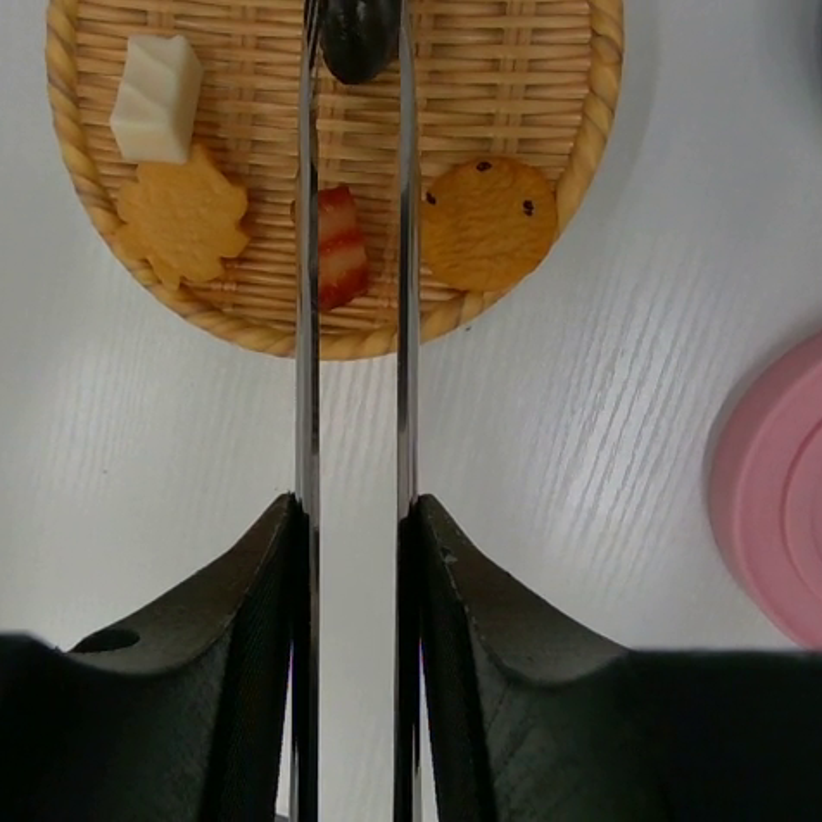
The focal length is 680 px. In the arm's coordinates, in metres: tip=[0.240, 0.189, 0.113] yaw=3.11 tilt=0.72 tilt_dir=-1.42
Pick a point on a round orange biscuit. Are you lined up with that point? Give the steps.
Round orange biscuit: at (489, 209)
Where the gripper would land if lowered vertically: (400, 426)
Gap right in the image: about 0.028 m
Gap up in the image: about 0.072 m
Image right, in the arm's axes = (cos(yaw), sin(yaw)) = (cos(3.11), sin(3.11)) = (-1.000, 0.032)
Image up, in the arm's axes = (-sin(yaw), cos(yaw)) = (-0.032, -1.000)
Move = gap right * image right + gap up * image up = 0.028 * (-1.000, 0.032) + 0.072 * (-0.032, -1.000) = (-0.030, -0.071) m
Target = tip + move = (0.240, 0.189) + (-0.030, -0.071) = (0.210, 0.118) m
Distance to move = sqrt((-0.030)^2 + (-0.071)^2) = 0.077 m
Lined up (within 0.02 m)? 0.077 >= 0.02, so no
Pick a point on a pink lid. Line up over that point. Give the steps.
Pink lid: at (819, 455)
Where the gripper would land if lowered vertically: (400, 426)
Gap right in the image: about 0.133 m
Gap up in the image: about -0.002 m
Image right, in the arm's axes = (cos(yaw), sin(yaw)) = (cos(3.11), sin(3.11)) = (-1.000, 0.032)
Image up, in the arm's axes = (-sin(yaw), cos(yaw)) = (-0.032, -1.000)
Move = gap right * image right + gap up * image up = 0.133 * (-1.000, 0.032) + (-0.002) * (-0.032, -1.000) = (-0.133, 0.006) m
Target = tip + move = (0.240, 0.189) + (-0.133, 0.006) = (0.107, 0.195) m
Distance to move = sqrt((-0.133)^2 + 0.006^2) = 0.133 m
Lined up before moving (within 0.02 m)? 0.133 >= 0.02, so no
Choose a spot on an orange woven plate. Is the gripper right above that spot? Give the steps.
Orange woven plate: at (517, 69)
Where the gripper would land if lowered vertically: (400, 426)
Gap right in the image: about 0.034 m
Gap up in the image: about 0.114 m
Image right, in the arm's axes = (cos(yaw), sin(yaw)) = (cos(3.11), sin(3.11)) = (-1.000, 0.032)
Image up, in the arm's axes = (-sin(yaw), cos(yaw)) = (-0.032, -1.000)
Move = gap right * image right + gap up * image up = 0.034 * (-1.000, 0.032) + 0.114 * (-0.032, -1.000) = (-0.038, -0.113) m
Target = tip + move = (0.240, 0.189) + (-0.038, -0.113) = (0.202, 0.076) m
Distance to move = sqrt((-0.038)^2 + (-0.113)^2) = 0.119 m
Lined up (within 0.02 m)? 0.119 >= 0.02, so no
